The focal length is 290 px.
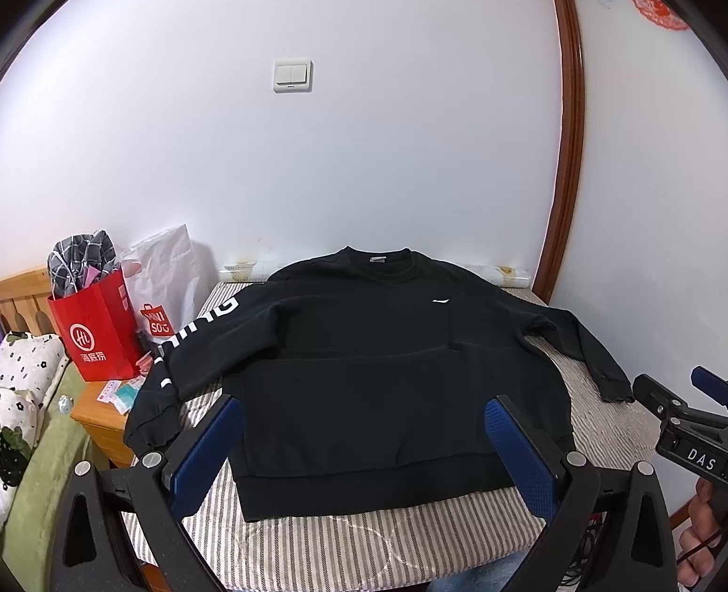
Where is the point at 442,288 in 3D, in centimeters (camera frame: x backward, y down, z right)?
(-68.0, -1.9, 18.9)

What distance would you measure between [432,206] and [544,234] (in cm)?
40.7

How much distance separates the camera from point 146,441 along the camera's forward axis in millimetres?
274

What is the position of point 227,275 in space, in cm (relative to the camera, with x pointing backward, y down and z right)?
(-67.8, -5.4, -34.4)

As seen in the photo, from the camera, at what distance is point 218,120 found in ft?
1.786

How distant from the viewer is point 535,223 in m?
0.767

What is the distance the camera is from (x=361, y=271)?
69.6 cm

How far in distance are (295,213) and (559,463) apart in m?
0.714

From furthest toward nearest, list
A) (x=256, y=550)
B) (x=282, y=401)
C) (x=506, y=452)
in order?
(x=282, y=401)
(x=256, y=550)
(x=506, y=452)

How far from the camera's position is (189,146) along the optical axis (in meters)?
0.559

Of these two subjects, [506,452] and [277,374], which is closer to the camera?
[506,452]

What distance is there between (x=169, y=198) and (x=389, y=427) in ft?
2.432

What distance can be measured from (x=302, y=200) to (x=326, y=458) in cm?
57.7

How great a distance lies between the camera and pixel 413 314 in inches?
23.35

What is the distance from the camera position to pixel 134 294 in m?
0.558

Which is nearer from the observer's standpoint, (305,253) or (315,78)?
(315,78)

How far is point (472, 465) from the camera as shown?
0.276 metres

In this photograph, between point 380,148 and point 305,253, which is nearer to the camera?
point 380,148

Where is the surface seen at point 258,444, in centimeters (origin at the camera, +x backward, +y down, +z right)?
(-29.9, 17.6, -12.7)

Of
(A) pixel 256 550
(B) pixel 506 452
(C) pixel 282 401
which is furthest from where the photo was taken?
(C) pixel 282 401

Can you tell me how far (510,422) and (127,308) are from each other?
32.82 inches

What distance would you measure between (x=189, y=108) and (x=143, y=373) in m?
0.684

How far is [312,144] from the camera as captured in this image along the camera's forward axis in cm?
61.4
